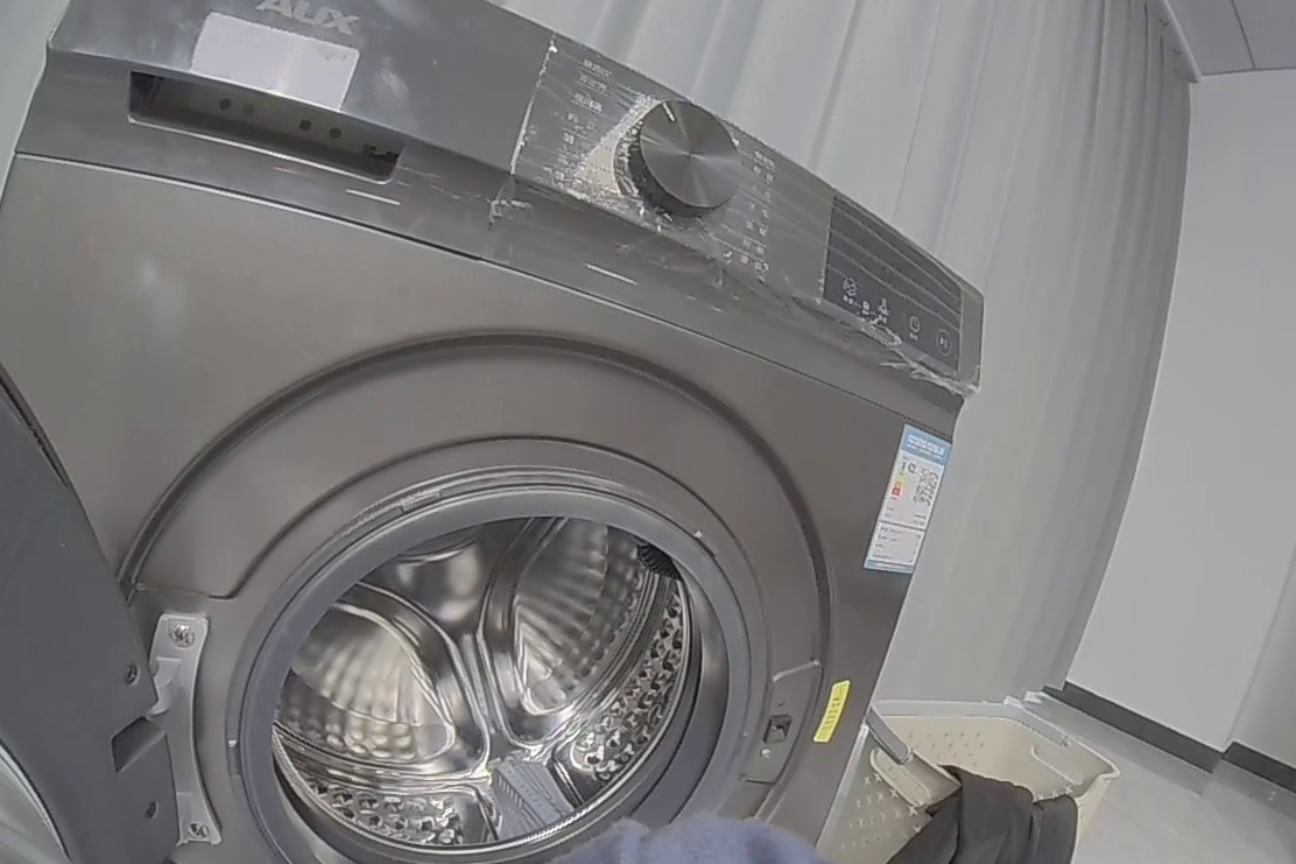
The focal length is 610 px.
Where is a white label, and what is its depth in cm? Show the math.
Pixel: (918, 466)
Opposite edges: (888, 570), (928, 434)
Apparent size = sqrt((928 - 888)^2 + (570 - 434)^2) = 142 px
True size ≈ 11.2 cm
Distance from the camera = focal length * true size / apparent size = 610 * 11.2 / 142 = 48.1 cm
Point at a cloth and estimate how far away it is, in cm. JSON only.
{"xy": [988, 847], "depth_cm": 63.0}
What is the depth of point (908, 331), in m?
0.404
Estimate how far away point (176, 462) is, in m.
0.204
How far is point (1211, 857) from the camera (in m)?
1.198
